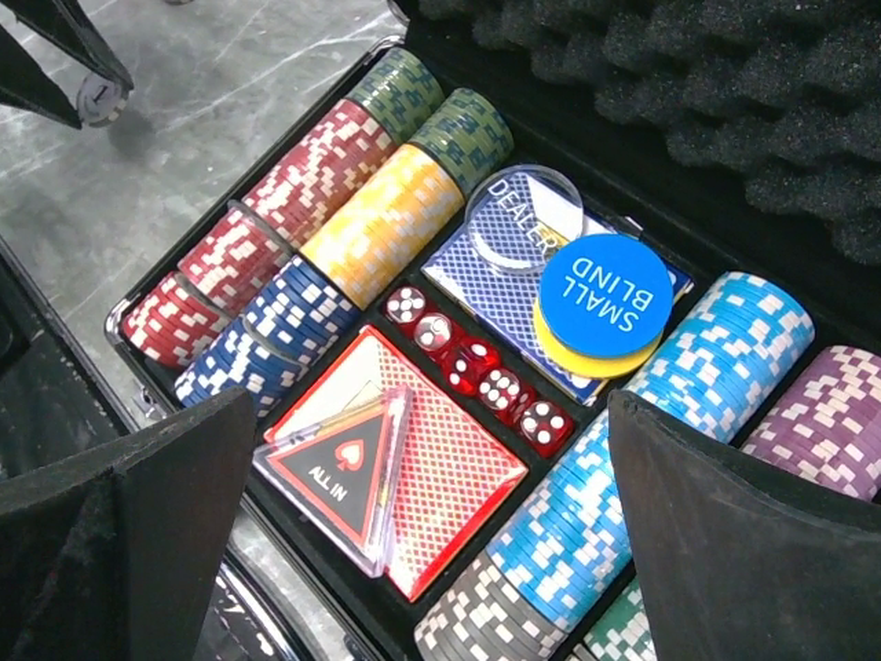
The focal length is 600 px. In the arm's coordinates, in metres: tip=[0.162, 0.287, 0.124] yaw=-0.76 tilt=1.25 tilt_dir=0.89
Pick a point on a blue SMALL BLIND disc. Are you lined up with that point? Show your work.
Blue SMALL BLIND disc: pixel (604, 292)
Spot straight below the gripper: (489, 456)
Error right in the picture: about 0.048 m
Error up in the picture: about 0.058 m
Picture right, in the arm's axes = (cos(yaw), sin(yaw)) = (cos(-0.76), sin(-0.76)) = (0.725, -0.689)
Picture up, in the arm's axes = (-sin(yaw), cos(yaw)) = (0.689, 0.725)
Move = error right * picture right + error up * picture up = 0.048 * (0.725, -0.689) + 0.058 * (0.689, 0.725) = (0.075, 0.009) m
Target = tip + move = (0.162, 0.287) + (0.075, 0.009) = (0.237, 0.296) m
Length of the move = sqrt(0.075^2 + 0.009^2) = 0.076 m
Lined up (within 0.02 m)? 0.076 >= 0.02, so no
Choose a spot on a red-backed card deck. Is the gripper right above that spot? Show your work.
Red-backed card deck: pixel (463, 471)
Spot straight below the gripper: (489, 456)
Error right in the picture: about -0.011 m
Error up in the picture: about -0.005 m
Picture right, in the arm's axes = (cos(yaw), sin(yaw)) = (cos(-0.76), sin(-0.76)) = (0.725, -0.689)
Picture up, in the arm's axes = (-sin(yaw), cos(yaw)) = (0.689, 0.725)
Move = error right * picture right + error up * picture up = -0.011 * (0.725, -0.689) + (-0.005) * (0.689, 0.725) = (-0.011, 0.004) m
Target = tip + move = (0.162, 0.287) + (-0.011, 0.004) = (0.151, 0.291) m
Length of the move = sqrt((-0.011)^2 + 0.004^2) = 0.012 m
Lined up (within 0.02 m)? 0.012 < 0.02, so yes
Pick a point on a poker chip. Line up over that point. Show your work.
Poker chip: pixel (851, 416)
Spot straight below the gripper: (489, 456)
Error right in the picture: about 0.120 m
Error up in the picture: about 0.005 m
Picture right, in the arm's axes = (cos(yaw), sin(yaw)) = (cos(-0.76), sin(-0.76)) = (0.725, -0.689)
Picture up, in the arm's axes = (-sin(yaw), cos(yaw)) = (0.689, 0.725)
Move = error right * picture right + error up * picture up = 0.120 * (0.725, -0.689) + 0.005 * (0.689, 0.725) = (0.090, -0.079) m
Target = tip + move = (0.162, 0.287) + (0.090, -0.079) = (0.252, 0.208) m
Length of the move = sqrt(0.090^2 + (-0.079)^2) = 0.120 m
Lined up to begin with (within 0.02 m)? 0.120 >= 0.02, so no
